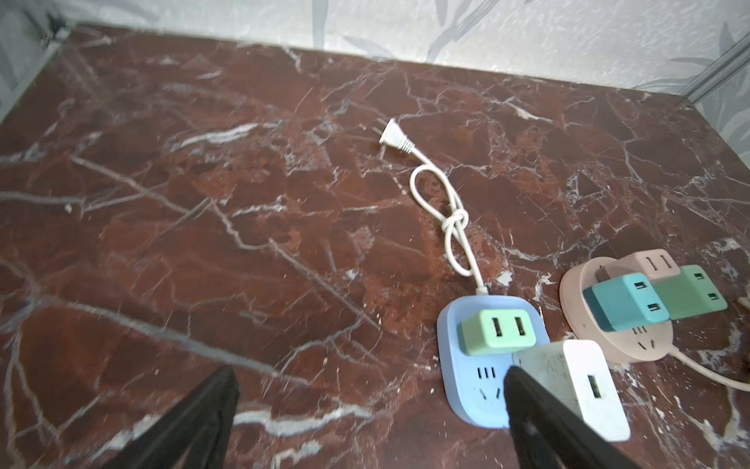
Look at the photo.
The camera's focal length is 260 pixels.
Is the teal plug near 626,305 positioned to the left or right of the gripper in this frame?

right

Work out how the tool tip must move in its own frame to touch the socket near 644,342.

26.9 cm to the right, then 11.8 cm down, then 12.1 cm forward

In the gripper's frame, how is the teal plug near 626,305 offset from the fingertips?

22.6 cm to the right, then 6.9 cm down, then 11.7 cm forward

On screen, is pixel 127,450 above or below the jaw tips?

below

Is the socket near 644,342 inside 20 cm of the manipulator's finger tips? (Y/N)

N

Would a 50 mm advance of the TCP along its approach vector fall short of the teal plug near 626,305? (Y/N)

Y

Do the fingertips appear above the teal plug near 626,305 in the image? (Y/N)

N

